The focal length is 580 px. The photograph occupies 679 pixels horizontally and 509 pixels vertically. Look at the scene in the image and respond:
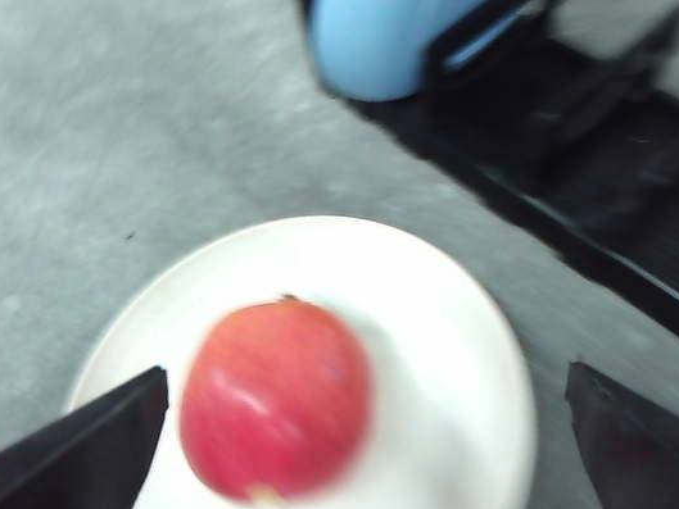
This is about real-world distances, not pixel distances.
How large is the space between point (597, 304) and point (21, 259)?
12.76 inches

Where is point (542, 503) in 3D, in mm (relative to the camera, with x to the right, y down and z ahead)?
(82, 100, 233)

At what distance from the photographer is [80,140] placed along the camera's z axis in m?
0.41

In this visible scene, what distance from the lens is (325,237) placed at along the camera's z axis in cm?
30.3

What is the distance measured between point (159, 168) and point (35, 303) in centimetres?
10.7

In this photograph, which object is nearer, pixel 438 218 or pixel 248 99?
pixel 438 218

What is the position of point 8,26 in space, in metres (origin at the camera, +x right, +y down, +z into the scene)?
(-0.279, -0.193, 0.502)

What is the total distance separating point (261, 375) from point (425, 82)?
17.5cm

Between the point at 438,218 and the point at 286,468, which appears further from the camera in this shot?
the point at 438,218

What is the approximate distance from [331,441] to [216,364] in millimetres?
50

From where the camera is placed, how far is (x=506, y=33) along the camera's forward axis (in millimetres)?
340

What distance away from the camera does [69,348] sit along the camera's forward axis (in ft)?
1.04

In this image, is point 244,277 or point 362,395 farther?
point 244,277

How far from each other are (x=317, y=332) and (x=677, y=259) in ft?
0.58

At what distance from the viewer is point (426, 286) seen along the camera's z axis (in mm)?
282

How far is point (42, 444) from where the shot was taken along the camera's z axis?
93 mm

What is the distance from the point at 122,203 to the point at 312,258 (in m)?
0.14

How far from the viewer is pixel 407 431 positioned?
10.18 inches

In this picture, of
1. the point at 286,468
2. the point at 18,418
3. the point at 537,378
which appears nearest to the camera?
the point at 286,468

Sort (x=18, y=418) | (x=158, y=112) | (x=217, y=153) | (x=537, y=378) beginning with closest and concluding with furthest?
(x=537, y=378) < (x=18, y=418) < (x=217, y=153) < (x=158, y=112)

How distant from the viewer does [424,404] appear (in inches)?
10.39

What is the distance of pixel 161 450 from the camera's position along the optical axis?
0.377 feet

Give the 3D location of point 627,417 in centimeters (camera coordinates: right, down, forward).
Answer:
(4.9, 2.8, 9.7)
